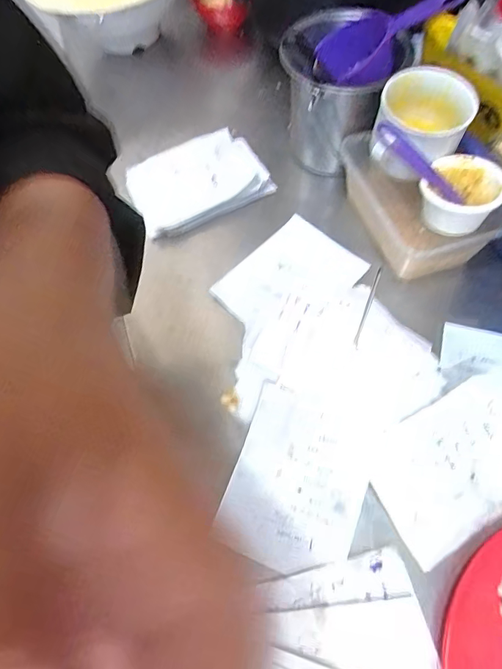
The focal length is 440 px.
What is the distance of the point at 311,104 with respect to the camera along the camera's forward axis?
1.463ft

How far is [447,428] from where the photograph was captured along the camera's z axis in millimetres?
354

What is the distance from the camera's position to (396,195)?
1.444ft

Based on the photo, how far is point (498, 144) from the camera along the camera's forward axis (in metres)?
0.41

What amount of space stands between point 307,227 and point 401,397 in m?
0.23

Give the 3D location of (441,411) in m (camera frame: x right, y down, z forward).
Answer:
(0.153, 0.062, 0.353)

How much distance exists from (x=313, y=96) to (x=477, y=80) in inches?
5.91

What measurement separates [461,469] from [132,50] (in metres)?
0.69

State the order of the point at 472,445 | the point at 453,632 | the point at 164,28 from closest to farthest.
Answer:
the point at 453,632 → the point at 472,445 → the point at 164,28

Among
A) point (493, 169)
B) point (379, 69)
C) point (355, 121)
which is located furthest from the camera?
point (379, 69)

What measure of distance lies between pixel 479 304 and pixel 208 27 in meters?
0.57

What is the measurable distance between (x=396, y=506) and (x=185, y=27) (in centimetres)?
72.7

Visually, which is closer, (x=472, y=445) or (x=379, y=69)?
(x=472, y=445)

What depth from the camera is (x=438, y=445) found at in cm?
35.3

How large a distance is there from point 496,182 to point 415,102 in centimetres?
10.6

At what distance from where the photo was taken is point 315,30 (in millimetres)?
502

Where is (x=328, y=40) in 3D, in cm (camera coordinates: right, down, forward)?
(8.9, -34.0, 50.7)

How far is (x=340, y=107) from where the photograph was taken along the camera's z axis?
449mm

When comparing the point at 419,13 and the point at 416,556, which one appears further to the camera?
the point at 419,13

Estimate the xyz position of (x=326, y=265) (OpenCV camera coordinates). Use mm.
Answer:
(81, -75, 473)

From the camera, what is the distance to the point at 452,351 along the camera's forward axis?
1.379 ft

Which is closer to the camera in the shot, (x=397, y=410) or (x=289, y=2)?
(x=397, y=410)

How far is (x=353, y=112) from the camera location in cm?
45.3
